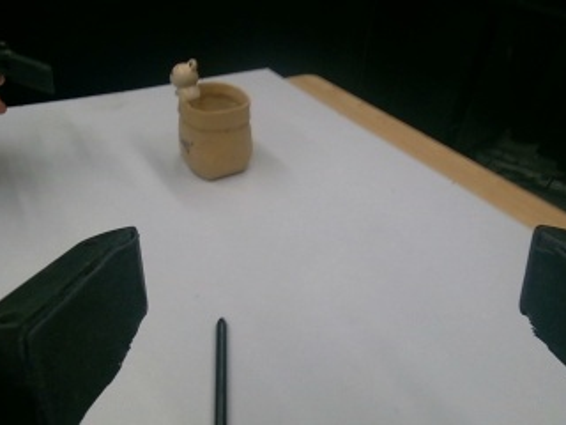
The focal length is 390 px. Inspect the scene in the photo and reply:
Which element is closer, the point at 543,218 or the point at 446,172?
the point at 543,218

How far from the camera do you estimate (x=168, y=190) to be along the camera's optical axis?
389 millimetres

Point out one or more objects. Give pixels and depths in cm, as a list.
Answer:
- pen (221,372): 24.1 cm
- pot (216,133): 37.4 cm

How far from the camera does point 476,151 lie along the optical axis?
5.837 ft

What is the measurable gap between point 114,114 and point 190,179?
18.4cm

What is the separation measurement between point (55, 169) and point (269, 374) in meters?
0.312

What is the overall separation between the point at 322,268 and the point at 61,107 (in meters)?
0.417

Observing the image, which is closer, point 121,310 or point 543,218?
point 121,310

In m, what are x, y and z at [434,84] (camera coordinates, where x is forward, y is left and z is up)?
(1.344, -0.539, 0.456)

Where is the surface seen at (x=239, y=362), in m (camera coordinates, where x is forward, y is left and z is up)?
(0.252, 0.028, -0.097)

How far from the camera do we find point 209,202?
37.9cm

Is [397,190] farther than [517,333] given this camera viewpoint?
Yes

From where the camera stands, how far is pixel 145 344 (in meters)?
0.257

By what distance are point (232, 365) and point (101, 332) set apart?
19.4 cm

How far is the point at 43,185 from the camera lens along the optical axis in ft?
1.249

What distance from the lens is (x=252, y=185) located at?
16.01 inches

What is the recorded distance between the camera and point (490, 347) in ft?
0.886

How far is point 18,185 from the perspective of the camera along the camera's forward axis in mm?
378
